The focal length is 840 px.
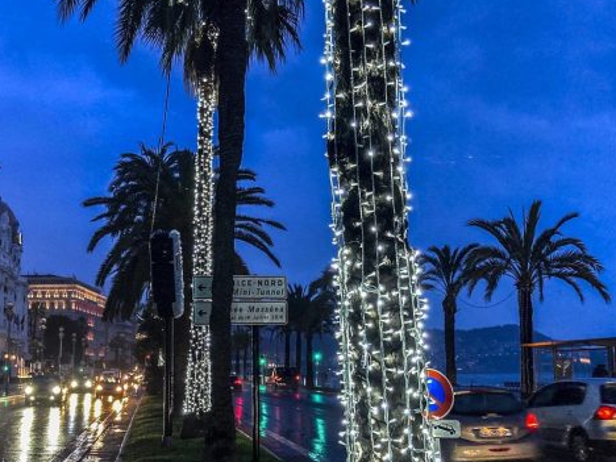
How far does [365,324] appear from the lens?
539 centimetres

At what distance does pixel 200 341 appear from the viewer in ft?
70.0

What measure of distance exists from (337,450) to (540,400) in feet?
16.3

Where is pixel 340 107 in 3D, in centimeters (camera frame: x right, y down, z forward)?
(22, -86, 589)

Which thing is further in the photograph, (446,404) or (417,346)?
(446,404)

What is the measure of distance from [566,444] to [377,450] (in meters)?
13.4

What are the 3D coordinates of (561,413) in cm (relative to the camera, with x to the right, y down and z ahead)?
(521, 377, 1757)

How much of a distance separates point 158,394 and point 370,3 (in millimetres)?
41604

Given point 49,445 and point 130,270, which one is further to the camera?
point 130,270

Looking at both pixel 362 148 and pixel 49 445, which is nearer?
pixel 362 148

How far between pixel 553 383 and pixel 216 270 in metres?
8.73

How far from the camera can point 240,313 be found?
14.6 m

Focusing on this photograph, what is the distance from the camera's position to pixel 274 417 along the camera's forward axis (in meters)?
32.3

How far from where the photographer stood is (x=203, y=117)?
68.1 ft

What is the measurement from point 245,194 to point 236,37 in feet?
58.7

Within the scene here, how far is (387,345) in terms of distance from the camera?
534cm

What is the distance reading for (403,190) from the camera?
18.5ft

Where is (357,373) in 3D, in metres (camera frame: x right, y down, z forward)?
(0.32, 0.91, 5.42)

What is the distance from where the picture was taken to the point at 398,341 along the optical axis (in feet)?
17.5

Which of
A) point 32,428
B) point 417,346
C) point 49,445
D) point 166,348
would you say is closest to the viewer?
point 417,346

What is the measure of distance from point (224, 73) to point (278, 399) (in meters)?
37.4

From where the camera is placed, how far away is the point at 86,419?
110ft

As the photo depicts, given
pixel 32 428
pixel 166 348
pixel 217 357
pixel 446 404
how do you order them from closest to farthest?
pixel 446 404, pixel 217 357, pixel 166 348, pixel 32 428
